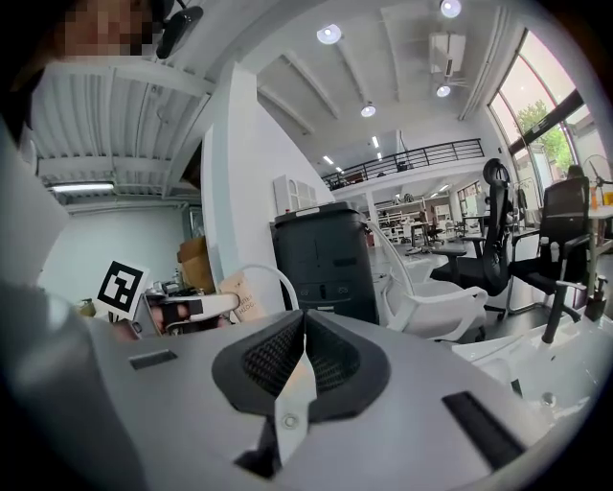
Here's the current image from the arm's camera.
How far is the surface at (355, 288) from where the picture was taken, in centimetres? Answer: about 74.3 centimetres
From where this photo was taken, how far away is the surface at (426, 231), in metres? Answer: about 3.322 metres
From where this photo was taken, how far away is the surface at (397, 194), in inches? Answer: about 190.1 inches
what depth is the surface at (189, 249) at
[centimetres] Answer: about 127.6 centimetres
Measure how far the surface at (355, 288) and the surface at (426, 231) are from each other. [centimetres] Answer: about 399.9 centimetres
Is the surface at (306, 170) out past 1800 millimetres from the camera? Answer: yes
